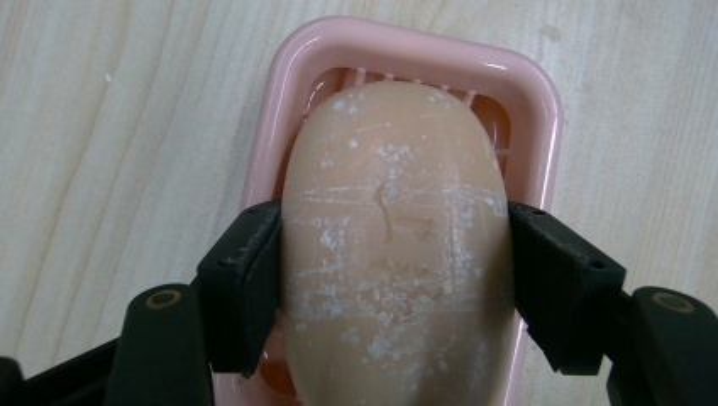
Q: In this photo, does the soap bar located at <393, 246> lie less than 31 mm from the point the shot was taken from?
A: No.
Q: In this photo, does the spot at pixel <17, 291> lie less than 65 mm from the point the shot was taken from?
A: No.
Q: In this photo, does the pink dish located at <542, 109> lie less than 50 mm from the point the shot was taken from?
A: No.
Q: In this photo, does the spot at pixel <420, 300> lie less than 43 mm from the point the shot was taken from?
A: No.
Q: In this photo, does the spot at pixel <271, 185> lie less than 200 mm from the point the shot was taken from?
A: Yes.
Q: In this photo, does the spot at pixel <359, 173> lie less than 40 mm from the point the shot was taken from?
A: No.
